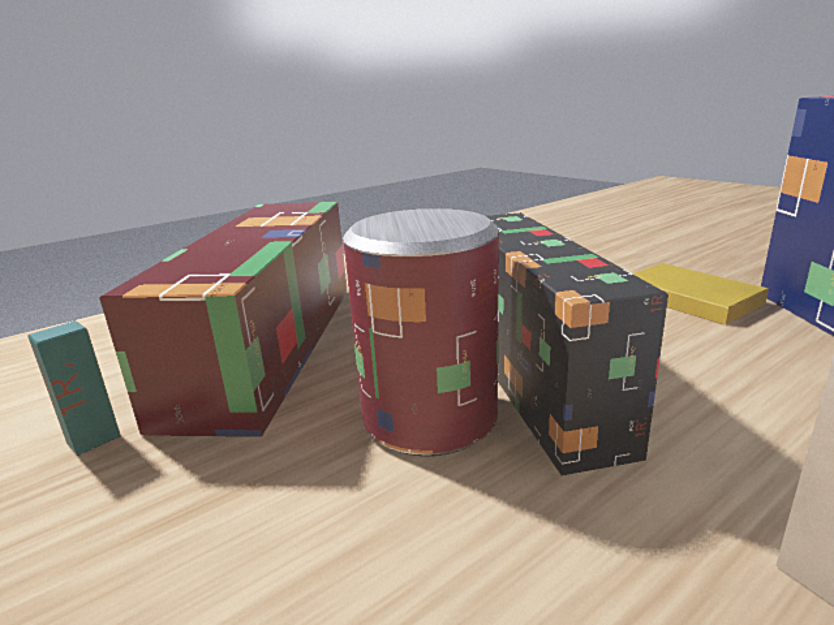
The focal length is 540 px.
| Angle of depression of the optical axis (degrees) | 23 degrees |
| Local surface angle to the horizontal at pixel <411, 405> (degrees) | 90 degrees |
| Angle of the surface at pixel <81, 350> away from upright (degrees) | 0 degrees |
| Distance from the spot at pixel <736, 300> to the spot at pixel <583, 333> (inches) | 9.4 inches |
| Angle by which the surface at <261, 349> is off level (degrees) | 90 degrees |
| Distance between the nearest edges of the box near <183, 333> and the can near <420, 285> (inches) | 2.1 inches |
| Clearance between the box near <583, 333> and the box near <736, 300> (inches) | 4.3 inches |
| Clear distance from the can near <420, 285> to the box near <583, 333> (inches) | 0.4 inches |
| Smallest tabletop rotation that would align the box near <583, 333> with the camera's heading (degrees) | 10 degrees |
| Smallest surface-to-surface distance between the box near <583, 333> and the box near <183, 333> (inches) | 4.2 inches |
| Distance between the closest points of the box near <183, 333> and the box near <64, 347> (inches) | 0.4 inches |
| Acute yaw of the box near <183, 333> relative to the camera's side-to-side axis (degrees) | 85 degrees |
